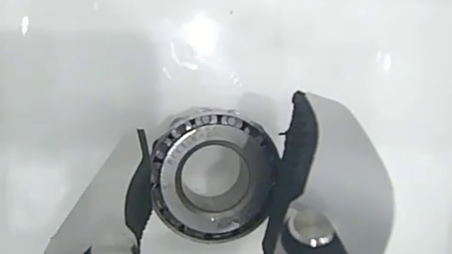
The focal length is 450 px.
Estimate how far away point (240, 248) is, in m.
0.147
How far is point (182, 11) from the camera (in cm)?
13.4
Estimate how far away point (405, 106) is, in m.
0.143
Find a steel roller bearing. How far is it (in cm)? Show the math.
Location: (213, 183)
Opposite edges: (215, 109), (215, 241)
Apparent size = 241 - 109 = 132 px
Actual size: about 3.7 cm
Distance from the camera = focal length * actual size / apparent size = 450 * 3.7 / 132 = 12.6 cm
